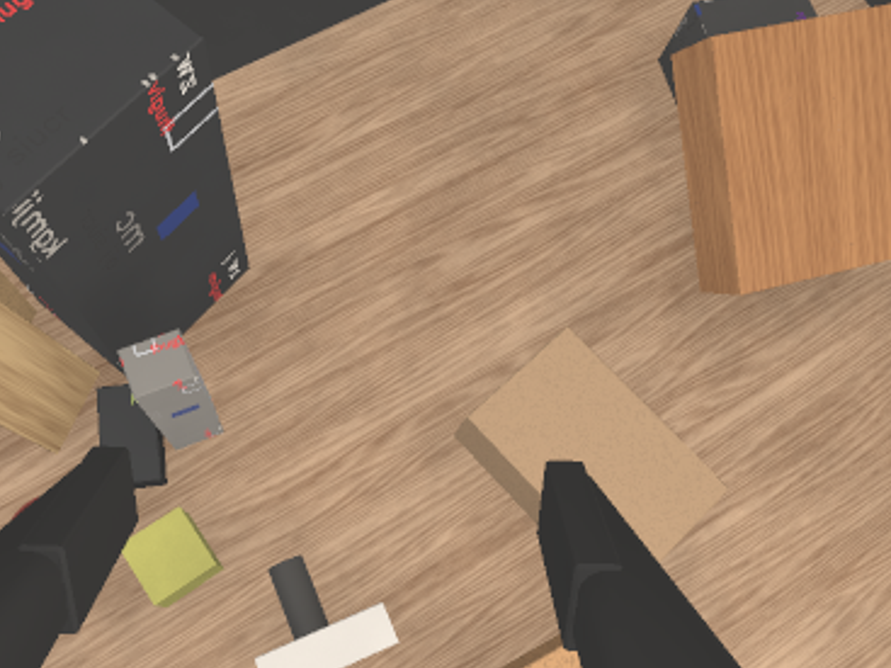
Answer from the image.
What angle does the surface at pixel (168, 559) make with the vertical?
approx. 90 degrees

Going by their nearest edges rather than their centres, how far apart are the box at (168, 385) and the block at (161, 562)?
approx. 4 centimeters

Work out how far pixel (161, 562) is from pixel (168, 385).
approx. 10 centimeters

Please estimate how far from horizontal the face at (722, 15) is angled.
approx. 0 degrees

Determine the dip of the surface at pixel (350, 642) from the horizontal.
approx. 0 degrees

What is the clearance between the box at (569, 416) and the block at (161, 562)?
approx. 15 centimeters

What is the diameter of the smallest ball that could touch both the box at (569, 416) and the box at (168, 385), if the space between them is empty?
approx. 13 centimeters

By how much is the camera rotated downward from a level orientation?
approx. 68 degrees

